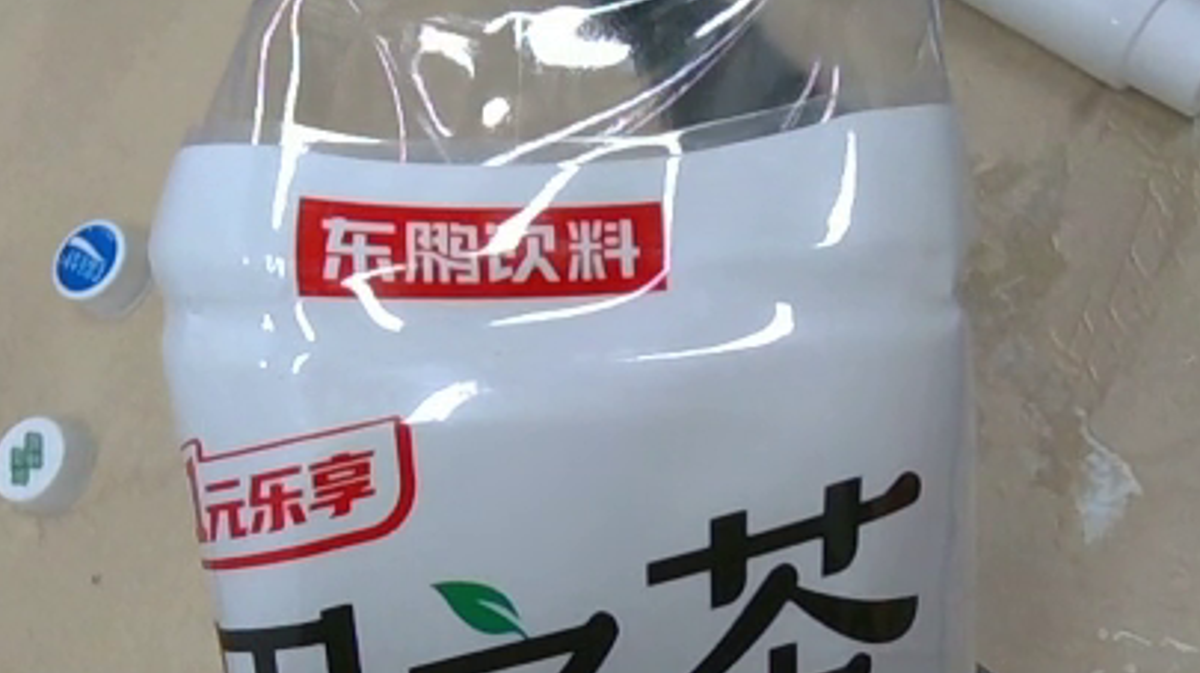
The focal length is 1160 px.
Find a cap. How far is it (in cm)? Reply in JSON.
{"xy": [42, 458], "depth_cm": 36.8}
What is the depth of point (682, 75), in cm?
8.7
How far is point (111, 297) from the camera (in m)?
0.384
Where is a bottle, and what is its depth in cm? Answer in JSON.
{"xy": [561, 235], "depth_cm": 8.4}
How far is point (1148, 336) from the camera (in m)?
0.294
